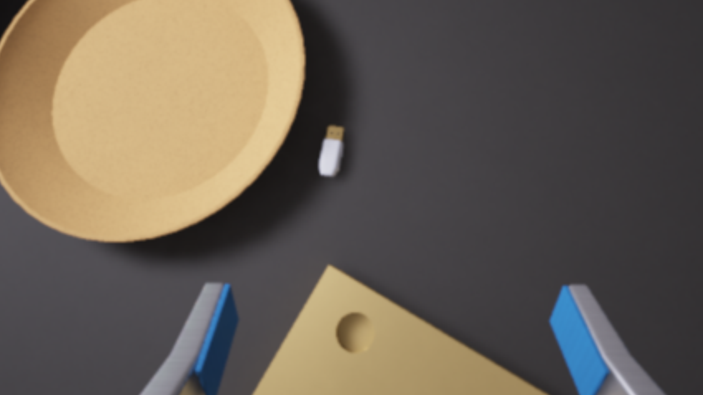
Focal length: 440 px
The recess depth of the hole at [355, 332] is 9 mm.
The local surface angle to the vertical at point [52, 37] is 52 degrees.
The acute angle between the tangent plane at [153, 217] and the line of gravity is 51 degrees.
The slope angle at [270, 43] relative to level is 35 degrees.
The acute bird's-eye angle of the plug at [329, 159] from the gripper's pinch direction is 81 degrees.
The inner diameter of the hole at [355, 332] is 26 mm.
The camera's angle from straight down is 14 degrees.
